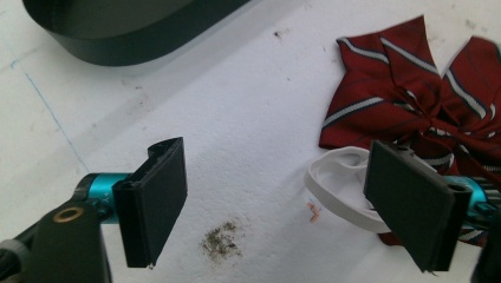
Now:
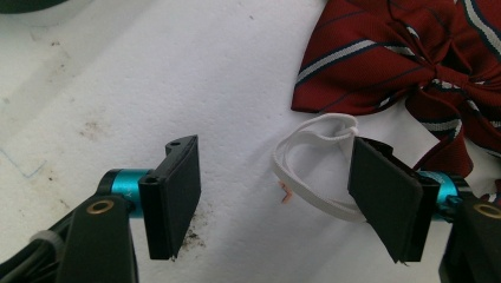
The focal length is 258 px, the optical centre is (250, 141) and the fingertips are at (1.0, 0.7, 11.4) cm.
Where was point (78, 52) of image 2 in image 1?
[155, 94]
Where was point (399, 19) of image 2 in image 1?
[401, 86]
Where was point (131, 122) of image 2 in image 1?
[189, 148]
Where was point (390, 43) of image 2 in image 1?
[395, 100]
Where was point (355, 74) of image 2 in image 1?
[369, 121]
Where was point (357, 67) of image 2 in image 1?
[370, 116]
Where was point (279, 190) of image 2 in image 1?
[307, 211]
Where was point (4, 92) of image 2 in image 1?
[93, 119]
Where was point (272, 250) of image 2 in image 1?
[301, 263]
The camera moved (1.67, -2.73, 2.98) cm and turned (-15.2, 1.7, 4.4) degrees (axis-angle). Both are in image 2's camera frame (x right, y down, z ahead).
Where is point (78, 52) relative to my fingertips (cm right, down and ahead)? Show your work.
Match in image 1: (155, 94)
Lens distortion: small
With the camera's turn undone = (155, 94) rotated by (15.2, -1.7, -4.4) degrees = (131, 26)
Disparity in x = 131 − 78 = 53 px
Pixels from centre = 131 − 250 = -119 px
Depth = (focal length × move right − pixels from centre × move ahead) ÷ disparity = (258 × 1.67 − (-119) × 2.98) ÷ 53 = (430.86 − (-354.62)) ÷ 53 = 785.48 ÷ 53 = 14.8 cm
Right of the camera ≈ -10.0 cm
Down from the camera ≈ -5.2 cm
Offset = (right, down, depth) − fingertips = (-10.0, -5.2, 14.8) − (1.0, 0.7, 11.4) = (-11.0, -5.9, 3.4) cm
Between the fingers? no
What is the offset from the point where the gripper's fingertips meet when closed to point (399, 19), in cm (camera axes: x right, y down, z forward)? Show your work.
Match in image 1: (401, 86)
Lens distortion: small
With the camera's turn undone = (401, 86) rotated by (15.2, -1.7, -4.4) degrees = (398, -3)
Disparity in y = -3 − 19 = -22 px
Pixels from centre = -3 − 141 = -144 px
Depth = (focal length × move down − pixels from centre × move ahead) ÷ disparity = (258 × (-2.73) − (-144) × 2.98) ÷ (-22) = (-704.34 − (-429.12)) ÷ (-22) = -275.22 ÷ (-22) = 12.5 cm
Right of the camera = (x − centre x) × depth ÷ focal length = (399 − 250) × 12.5 ÷ 258 = 7.2 cm
Down from the camera = (y − centre y) × depth ÷ focal length = (19 − 141) × 12.5 ÷ 258 = -5.9 cm
Offset = (right, down, depth) − fingertips = (7.2, -5.9, 12.5) − (1.0, 0.7, 11.4) = (6.2, -6.6, 1.1) cm
Between the fingers? no
